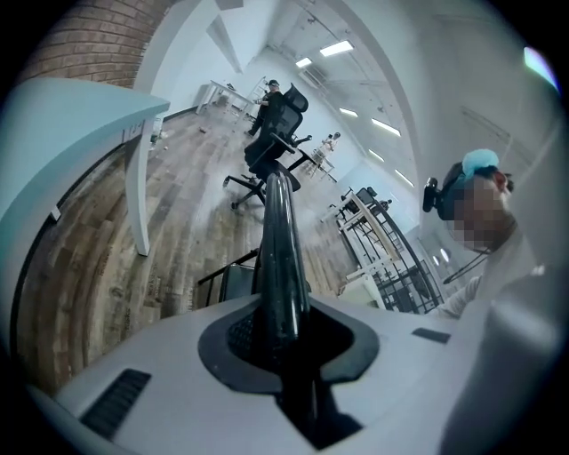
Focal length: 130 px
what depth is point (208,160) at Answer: 143 centimeters.
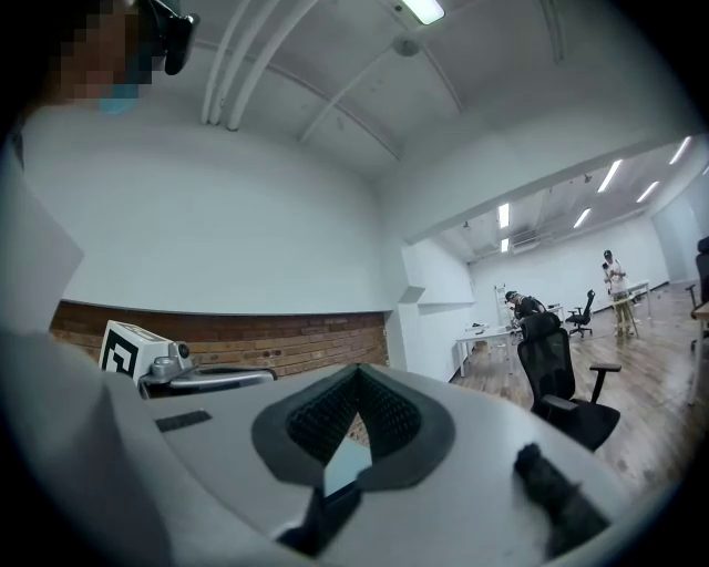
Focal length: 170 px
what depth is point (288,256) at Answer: 104 centimeters.
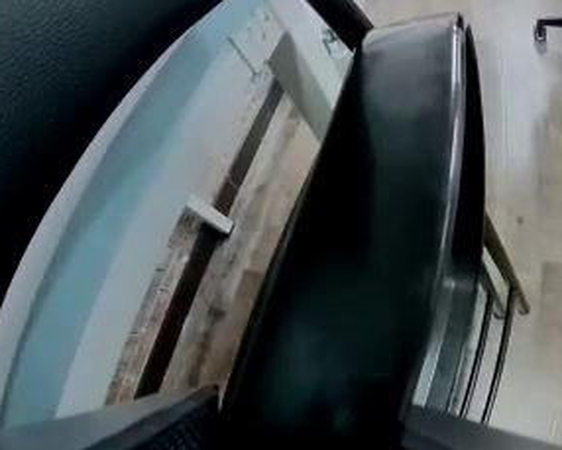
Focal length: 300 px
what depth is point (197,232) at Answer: 122 centimeters.
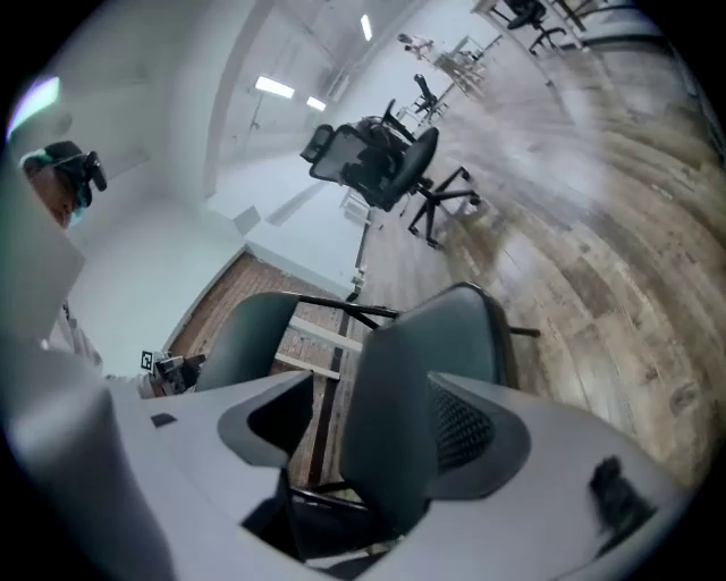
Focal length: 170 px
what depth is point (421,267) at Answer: 115 centimeters.
